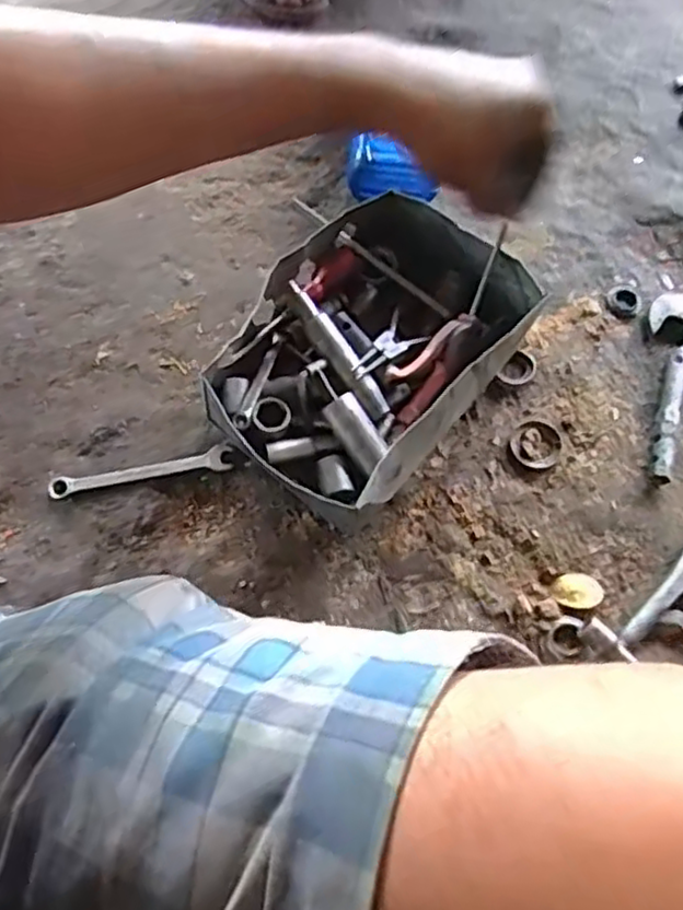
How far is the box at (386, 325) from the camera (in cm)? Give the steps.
Edge pixels: (466, 230), (265, 477)
True size across the view ≈ 32.5 cm
Size in the image = √((466 − 265)² + (477 − 230)²) = 318 px
Focal length ≈ 740 px
Distance = focal length × true size ÷ size in the image = 740 × 32.5 ÷ 318 = 75.6 cm
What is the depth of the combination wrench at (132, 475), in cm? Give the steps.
Edge pixels: (47, 487), (234, 454)
True size across the view ≈ 19.2 cm
Size in the image = √((234 − 47)² + (487 − 454)²) = 190 px
Distance = focal length × true size ÷ size in the image = 740 × 19.2 ÷ 190 = 74.8 cm
